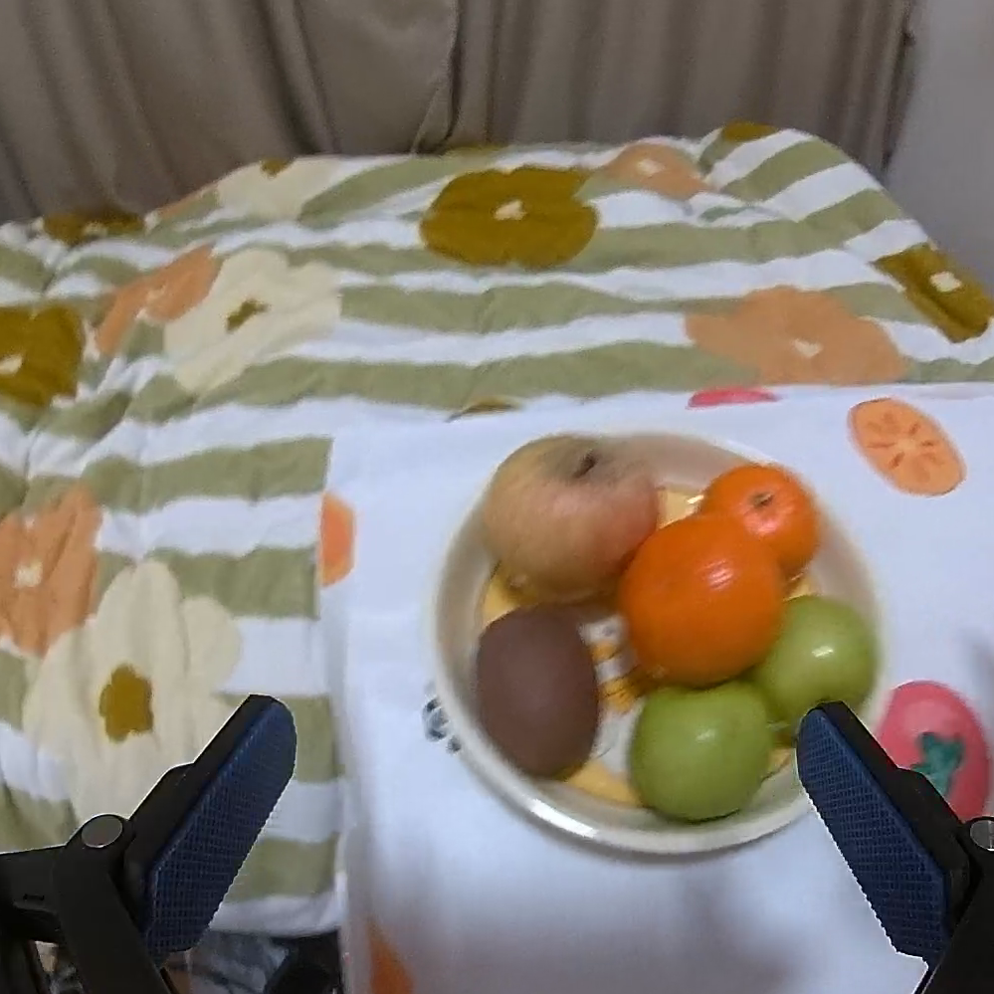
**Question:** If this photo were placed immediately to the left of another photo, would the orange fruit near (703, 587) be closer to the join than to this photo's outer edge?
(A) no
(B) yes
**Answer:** (B)

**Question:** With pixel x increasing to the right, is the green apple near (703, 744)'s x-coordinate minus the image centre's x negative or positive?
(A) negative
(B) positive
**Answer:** (B)

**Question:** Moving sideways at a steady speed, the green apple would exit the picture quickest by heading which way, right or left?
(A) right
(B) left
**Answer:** (A)

